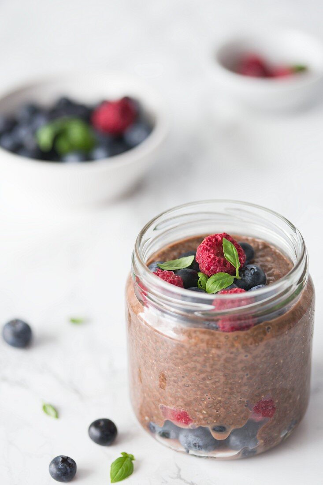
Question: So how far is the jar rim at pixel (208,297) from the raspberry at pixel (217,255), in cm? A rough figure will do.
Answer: 3 cm

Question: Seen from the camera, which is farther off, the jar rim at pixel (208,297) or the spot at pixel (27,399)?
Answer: the spot at pixel (27,399)

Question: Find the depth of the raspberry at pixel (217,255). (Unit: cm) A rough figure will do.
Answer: 39 cm

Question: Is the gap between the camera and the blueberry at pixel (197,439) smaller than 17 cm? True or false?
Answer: false

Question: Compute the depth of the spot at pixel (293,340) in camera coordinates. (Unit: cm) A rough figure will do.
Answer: 38 cm

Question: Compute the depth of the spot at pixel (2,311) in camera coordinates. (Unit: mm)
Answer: 500 mm

